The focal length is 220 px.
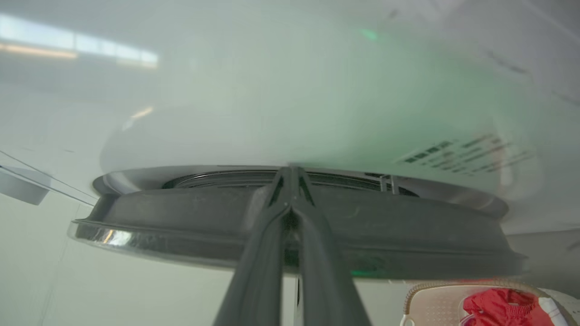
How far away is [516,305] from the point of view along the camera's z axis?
35.2 centimetres

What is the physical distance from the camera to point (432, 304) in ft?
1.601

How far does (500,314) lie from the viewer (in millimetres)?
384
